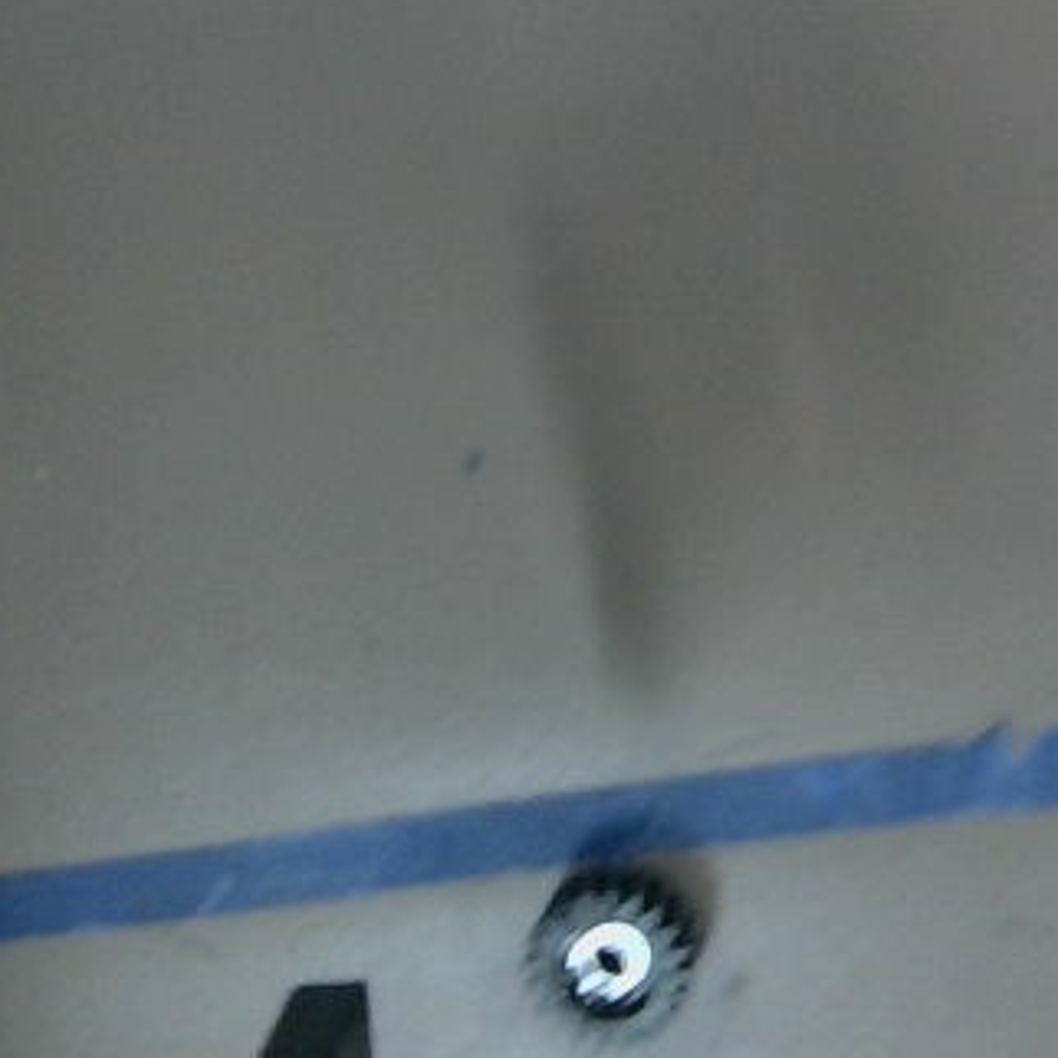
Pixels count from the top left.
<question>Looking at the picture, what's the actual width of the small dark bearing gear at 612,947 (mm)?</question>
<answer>Around 21 mm</answer>
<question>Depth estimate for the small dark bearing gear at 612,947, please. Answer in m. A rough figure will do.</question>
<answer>Around 0.21 m</answer>
